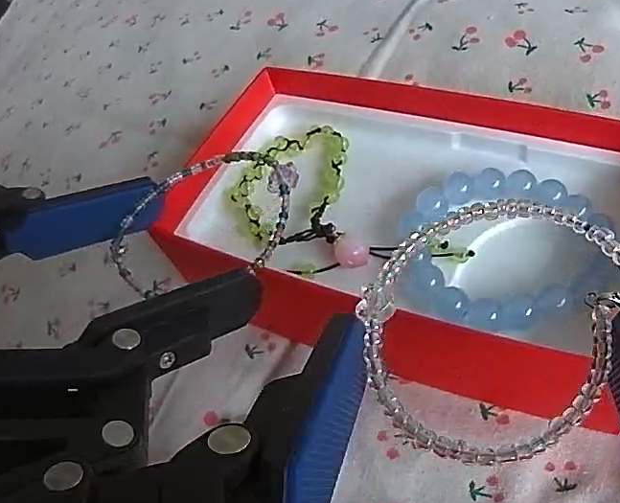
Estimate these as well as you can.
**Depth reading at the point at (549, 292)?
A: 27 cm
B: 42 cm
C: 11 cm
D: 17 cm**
D: 17 cm

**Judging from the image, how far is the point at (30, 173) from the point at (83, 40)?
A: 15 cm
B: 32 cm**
A: 15 cm

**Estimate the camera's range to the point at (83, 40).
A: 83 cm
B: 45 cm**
B: 45 cm

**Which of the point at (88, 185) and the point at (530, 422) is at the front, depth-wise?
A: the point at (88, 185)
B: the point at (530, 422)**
B: the point at (530, 422)

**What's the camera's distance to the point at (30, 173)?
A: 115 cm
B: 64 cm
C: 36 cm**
C: 36 cm

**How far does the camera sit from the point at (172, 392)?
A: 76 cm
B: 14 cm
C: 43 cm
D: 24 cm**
D: 24 cm

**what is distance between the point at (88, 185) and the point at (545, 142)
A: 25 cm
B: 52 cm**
A: 25 cm

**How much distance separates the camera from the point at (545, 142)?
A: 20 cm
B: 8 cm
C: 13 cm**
A: 20 cm

